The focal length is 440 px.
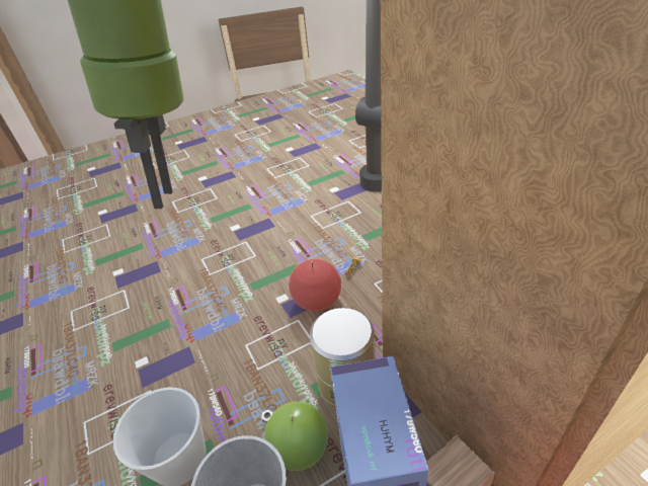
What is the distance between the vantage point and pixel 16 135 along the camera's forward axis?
7.355 feet

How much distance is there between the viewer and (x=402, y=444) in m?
0.34

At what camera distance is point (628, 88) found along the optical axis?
0.19 meters

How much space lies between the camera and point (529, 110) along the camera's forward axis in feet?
0.78

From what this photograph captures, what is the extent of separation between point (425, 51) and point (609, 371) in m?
0.23

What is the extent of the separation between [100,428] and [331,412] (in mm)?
291

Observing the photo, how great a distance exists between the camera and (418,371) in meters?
0.49

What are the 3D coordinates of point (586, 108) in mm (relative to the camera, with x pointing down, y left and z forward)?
(-64, -125, 209)

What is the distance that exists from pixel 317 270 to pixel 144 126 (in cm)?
30.6

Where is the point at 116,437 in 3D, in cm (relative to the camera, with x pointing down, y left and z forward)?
(20.3, 21.6, 45.7)

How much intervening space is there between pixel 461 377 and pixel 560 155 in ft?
0.83

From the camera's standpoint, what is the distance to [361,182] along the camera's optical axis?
0.90m

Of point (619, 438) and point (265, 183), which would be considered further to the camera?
point (265, 183)

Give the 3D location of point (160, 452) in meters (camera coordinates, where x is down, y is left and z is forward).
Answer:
(0.246, 0.193, 0.516)

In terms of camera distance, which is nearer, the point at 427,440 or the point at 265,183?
the point at 427,440

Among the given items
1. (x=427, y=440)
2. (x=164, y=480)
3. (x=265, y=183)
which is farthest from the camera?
(x=265, y=183)

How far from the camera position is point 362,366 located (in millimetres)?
395

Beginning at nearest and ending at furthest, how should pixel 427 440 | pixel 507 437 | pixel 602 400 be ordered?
pixel 602 400 → pixel 507 437 → pixel 427 440

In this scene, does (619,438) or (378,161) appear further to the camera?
(378,161)

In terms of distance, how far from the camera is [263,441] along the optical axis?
43.5cm

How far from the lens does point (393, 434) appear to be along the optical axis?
345 millimetres

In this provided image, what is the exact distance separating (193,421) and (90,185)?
0.73 m

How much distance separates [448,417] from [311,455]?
151mm
